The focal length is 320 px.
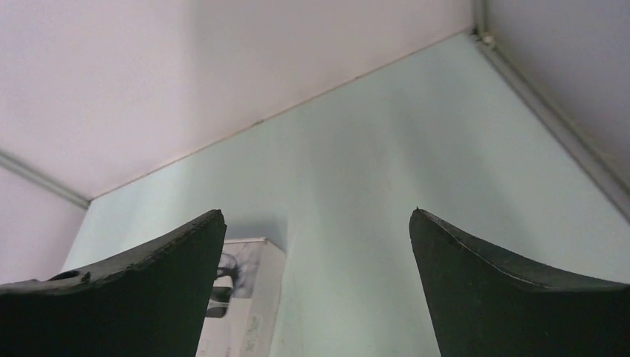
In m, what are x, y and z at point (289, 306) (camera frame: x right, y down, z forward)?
(-0.043, 0.190, 0.482)

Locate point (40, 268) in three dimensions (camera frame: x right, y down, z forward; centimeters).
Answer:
(-72.3, 22.9, 82.4)

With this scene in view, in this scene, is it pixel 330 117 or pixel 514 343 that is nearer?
pixel 514 343

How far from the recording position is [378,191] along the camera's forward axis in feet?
1.740

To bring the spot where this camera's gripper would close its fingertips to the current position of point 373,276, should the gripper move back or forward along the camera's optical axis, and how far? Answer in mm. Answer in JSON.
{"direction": "forward", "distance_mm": 304}

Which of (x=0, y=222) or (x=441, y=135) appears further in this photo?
(x=0, y=222)

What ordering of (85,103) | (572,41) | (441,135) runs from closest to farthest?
1. (572,41)
2. (441,135)
3. (85,103)

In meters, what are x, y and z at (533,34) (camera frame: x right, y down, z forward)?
(0.346, -0.234, 0.508)

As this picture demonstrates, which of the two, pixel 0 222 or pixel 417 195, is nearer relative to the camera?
pixel 417 195

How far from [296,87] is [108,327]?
731 mm

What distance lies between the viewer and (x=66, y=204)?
36.96 inches

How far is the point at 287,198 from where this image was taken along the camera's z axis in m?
0.607

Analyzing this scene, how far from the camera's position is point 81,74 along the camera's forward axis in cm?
68.2

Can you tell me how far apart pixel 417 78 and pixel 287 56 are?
0.928 ft

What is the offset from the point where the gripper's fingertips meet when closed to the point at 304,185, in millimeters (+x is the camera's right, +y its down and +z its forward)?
(-24, -7, 460)

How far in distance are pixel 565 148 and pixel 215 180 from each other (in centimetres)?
65.5

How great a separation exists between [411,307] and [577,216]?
0.232 meters

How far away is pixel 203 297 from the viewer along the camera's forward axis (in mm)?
124

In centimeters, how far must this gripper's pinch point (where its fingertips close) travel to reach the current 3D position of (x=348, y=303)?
33.8

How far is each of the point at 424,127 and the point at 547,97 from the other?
0.188 metres

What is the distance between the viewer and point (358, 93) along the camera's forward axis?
69.7cm

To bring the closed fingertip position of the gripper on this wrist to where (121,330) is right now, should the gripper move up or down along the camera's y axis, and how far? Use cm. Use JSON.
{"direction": "down", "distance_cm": 1.7}

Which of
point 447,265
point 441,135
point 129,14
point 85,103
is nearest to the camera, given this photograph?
point 447,265

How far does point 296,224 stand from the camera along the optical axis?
0.565 m

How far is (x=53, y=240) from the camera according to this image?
0.873m

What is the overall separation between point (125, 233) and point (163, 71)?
0.399 metres

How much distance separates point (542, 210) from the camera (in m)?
0.406
